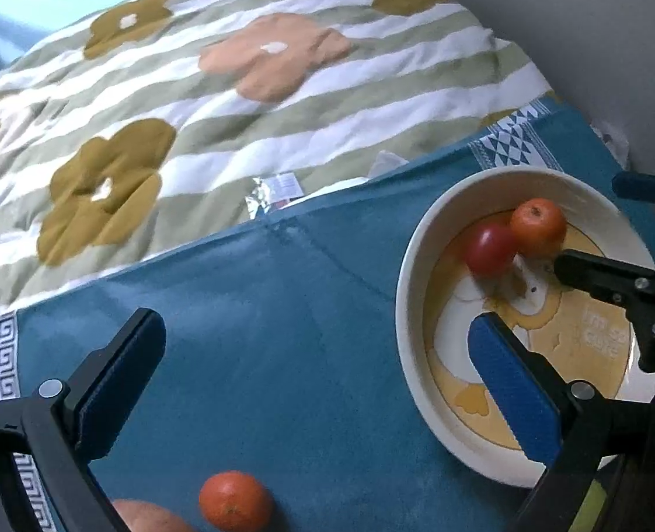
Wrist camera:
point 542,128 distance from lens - 10.2 in
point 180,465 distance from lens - 6.9 in
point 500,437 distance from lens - 6.8 in
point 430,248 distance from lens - 7.9 in
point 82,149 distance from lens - 19.9 in
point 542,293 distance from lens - 8.1 in
